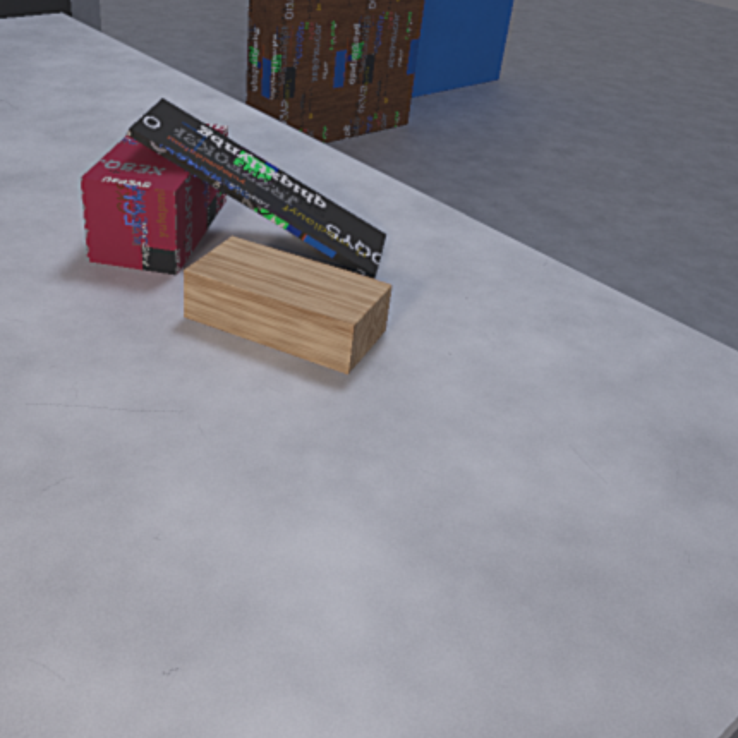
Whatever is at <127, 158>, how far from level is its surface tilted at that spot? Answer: Around 0 degrees.
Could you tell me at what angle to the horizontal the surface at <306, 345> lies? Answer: Around 90 degrees.
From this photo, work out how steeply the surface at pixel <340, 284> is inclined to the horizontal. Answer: Around 0 degrees.
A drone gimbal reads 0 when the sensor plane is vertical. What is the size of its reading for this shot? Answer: Around 35 degrees.
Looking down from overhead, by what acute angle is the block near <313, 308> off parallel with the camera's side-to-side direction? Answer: Around 24 degrees.
